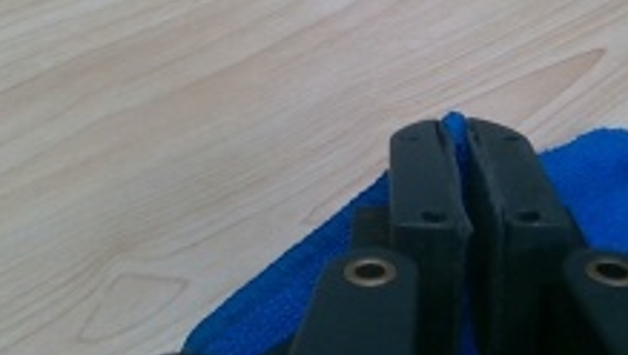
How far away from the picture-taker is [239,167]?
203mm

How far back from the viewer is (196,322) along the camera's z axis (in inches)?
7.12

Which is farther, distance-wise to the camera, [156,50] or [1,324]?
[156,50]

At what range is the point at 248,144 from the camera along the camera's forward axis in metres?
0.21

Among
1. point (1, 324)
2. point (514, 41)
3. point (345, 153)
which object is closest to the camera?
point (1, 324)

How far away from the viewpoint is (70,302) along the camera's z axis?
0.18 metres

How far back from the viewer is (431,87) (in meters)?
0.22

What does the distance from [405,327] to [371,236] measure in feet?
0.08

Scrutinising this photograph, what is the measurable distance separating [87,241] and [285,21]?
10.1 cm

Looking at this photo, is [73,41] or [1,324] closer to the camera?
[1,324]

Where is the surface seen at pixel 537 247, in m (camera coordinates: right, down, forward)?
(0.029, 0.009, 0.078)

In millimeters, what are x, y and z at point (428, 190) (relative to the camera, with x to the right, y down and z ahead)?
(17, 2, 89)

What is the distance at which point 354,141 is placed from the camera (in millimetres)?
207

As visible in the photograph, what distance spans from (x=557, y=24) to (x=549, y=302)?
18.4cm

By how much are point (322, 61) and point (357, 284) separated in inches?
6.23

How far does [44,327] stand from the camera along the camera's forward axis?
0.18 m

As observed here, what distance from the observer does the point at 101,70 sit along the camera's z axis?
0.22 m

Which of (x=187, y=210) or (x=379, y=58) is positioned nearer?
(x=187, y=210)

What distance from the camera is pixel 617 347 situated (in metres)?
0.06

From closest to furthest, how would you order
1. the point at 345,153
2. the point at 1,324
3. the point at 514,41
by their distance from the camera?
the point at 1,324 → the point at 345,153 → the point at 514,41

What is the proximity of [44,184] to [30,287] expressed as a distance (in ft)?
0.10

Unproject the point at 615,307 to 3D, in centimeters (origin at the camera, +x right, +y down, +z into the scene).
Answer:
(3.2, 1.4, 6.4)

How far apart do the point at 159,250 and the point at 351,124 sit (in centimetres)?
7.2
